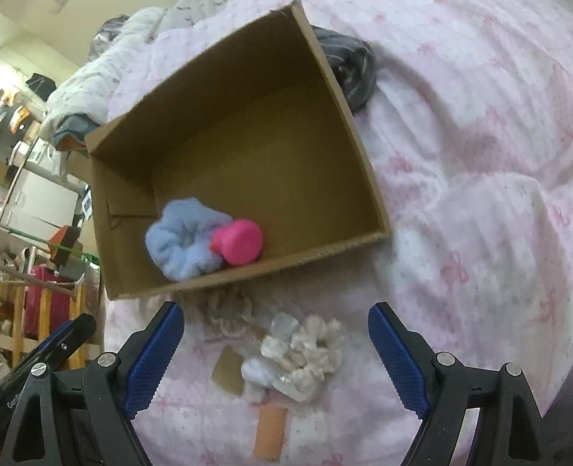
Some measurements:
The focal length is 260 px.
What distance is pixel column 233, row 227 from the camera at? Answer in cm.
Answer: I'd say 23.9 centimetres.
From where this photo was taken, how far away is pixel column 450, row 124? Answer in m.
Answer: Looks like 0.204 metres.
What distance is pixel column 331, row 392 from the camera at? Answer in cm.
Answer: Maybe 18.1 centimetres.
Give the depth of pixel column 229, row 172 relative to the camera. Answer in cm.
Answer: It's roughly 28.4 centimetres from the lens.
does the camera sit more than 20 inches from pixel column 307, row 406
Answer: No.
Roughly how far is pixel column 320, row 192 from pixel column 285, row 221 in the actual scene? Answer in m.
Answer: About 0.044 metres apart.
